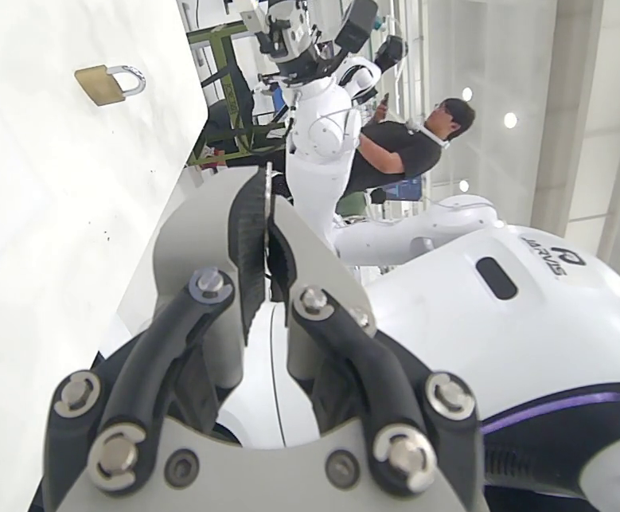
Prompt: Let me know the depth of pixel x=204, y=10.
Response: 315.1 cm

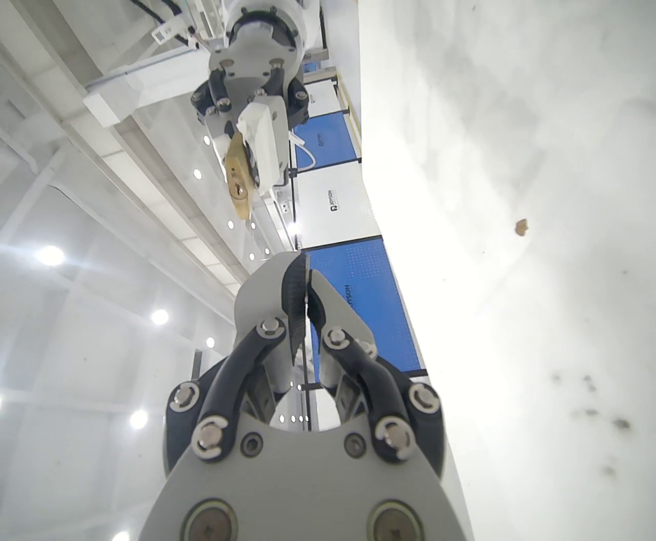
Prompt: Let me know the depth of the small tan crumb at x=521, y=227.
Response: 17.2 cm

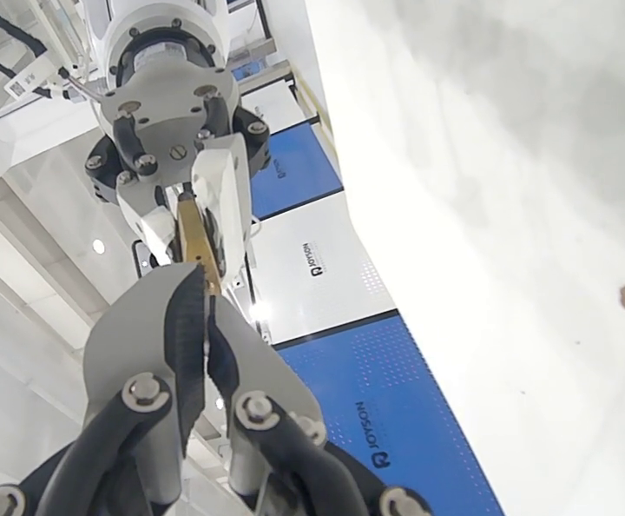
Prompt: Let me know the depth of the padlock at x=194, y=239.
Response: 14.5 cm

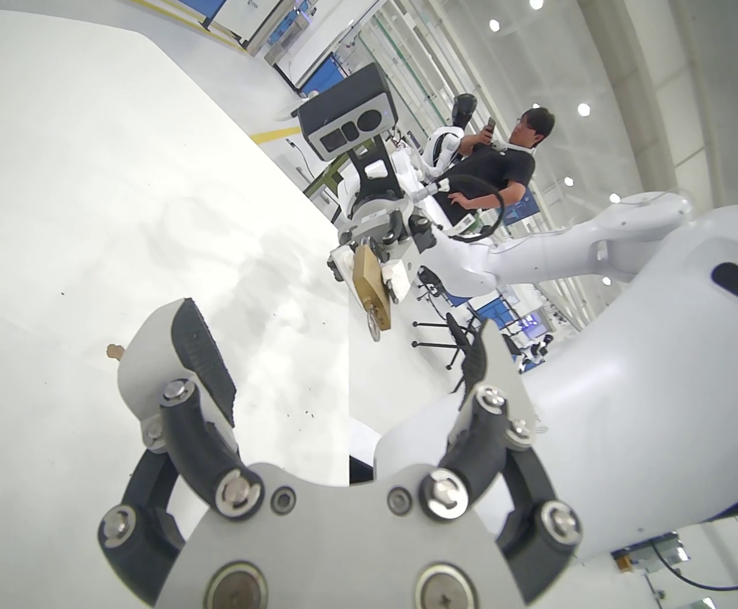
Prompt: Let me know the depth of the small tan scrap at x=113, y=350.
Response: 18.2 cm

